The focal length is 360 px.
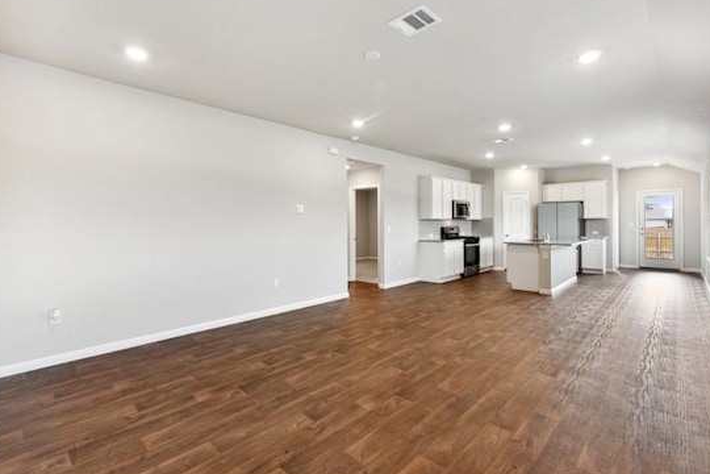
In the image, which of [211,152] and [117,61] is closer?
[117,61]

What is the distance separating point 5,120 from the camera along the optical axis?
312 centimetres

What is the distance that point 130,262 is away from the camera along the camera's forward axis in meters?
3.83

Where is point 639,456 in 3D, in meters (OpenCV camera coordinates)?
(1.58, 1.21, 1.98)

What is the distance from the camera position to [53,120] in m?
3.35

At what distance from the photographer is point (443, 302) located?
5.71 metres

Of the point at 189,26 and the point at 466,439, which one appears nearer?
the point at 466,439

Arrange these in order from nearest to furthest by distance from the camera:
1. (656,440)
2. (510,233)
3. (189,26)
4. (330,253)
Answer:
(656,440), (189,26), (330,253), (510,233)

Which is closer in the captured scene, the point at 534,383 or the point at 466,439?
the point at 466,439

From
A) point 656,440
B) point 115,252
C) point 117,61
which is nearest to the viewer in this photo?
point 656,440

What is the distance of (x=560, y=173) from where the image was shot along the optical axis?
31.0 ft

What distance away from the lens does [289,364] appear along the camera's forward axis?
337 cm

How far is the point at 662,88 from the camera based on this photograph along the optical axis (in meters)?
3.47

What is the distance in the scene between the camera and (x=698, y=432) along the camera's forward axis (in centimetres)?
218

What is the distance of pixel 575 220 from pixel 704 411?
7129 millimetres

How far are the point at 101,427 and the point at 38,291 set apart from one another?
1654 millimetres

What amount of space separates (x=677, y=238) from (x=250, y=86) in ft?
35.3

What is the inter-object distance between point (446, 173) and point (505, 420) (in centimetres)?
708

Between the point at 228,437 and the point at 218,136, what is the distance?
11.2ft

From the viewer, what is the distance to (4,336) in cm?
321

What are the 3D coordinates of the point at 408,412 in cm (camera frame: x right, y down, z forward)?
(37, 119, 248)

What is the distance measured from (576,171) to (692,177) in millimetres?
2663

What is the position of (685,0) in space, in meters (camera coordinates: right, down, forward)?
(1.98, -1.41, 1.98)
